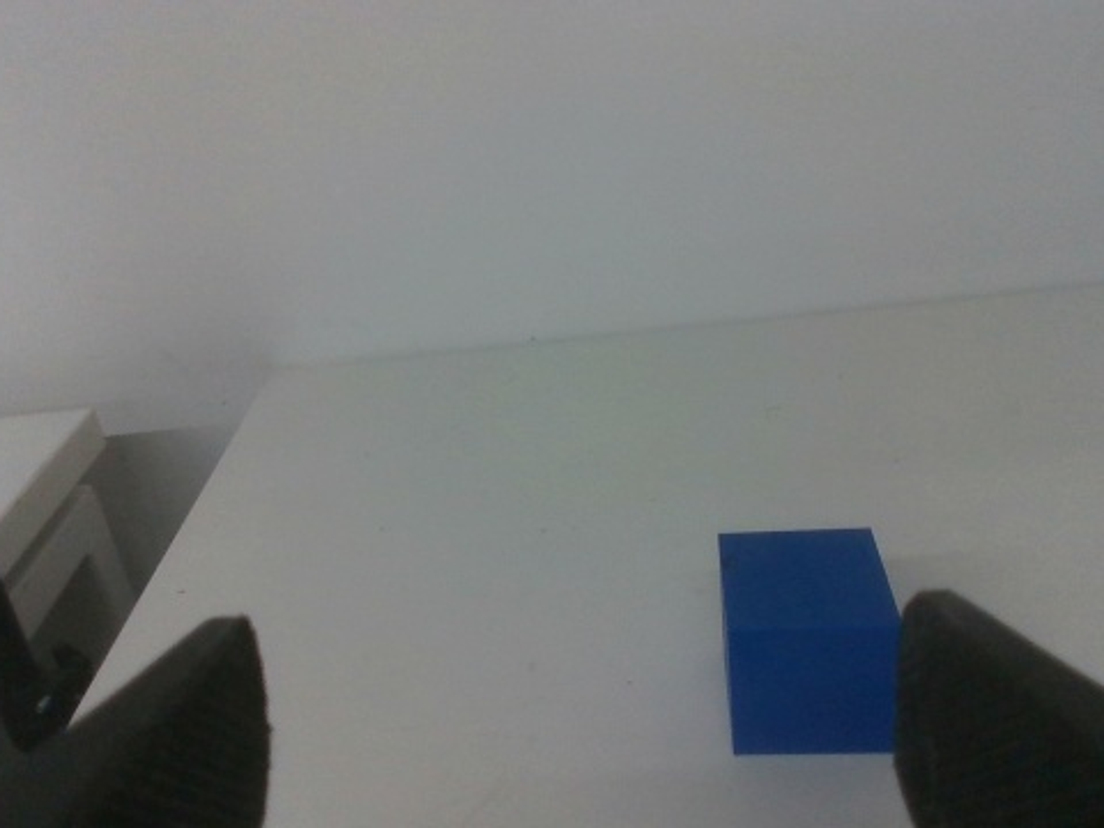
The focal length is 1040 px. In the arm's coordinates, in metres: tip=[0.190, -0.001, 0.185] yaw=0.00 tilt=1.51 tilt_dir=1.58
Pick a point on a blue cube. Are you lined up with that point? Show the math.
Blue cube: at (810, 638)
Where the gripper would land, going straight down: below the picture
Offset right in the picture ≈ 0.056 m
Offset up in the picture ≈ 0.152 m
Picture right, in the arm's axes = (cos(yaw), sin(yaw)) = (cos(0.00), sin(0.00)) = (1.000, 0.000)
Picture up, in the arm's axes = (-sin(yaw), cos(yaw)) = (0.000, 1.000)
Move = offset right * picture right + offset up * picture up = 0.056 * (1.000, 0.000) + 0.152 * (0.000, 1.000) = (0.056, 0.152) m
New position = tip + move = (0.190, -0.001) + (0.056, 0.152) = (0.246, 0.151) m
Length of the move = sqrt(0.056^2 + 0.152^2) = 0.162 m
Lined up (within 0.02 m)? 0.162 >= 0.02, so no
